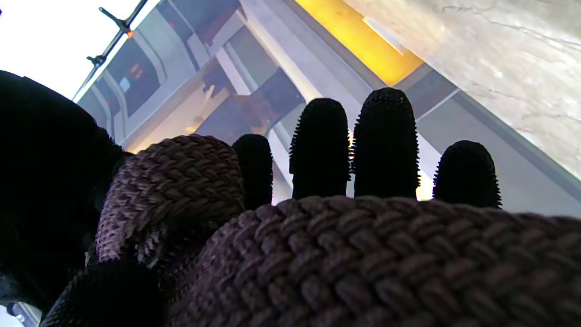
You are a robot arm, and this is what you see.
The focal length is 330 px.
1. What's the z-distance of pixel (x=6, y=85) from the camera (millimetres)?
It's 172 millimetres away.
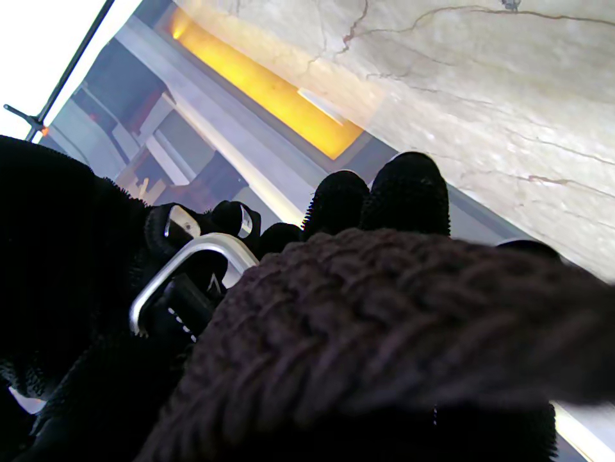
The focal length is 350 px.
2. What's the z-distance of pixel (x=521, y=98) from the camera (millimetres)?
It's 192 millimetres away.
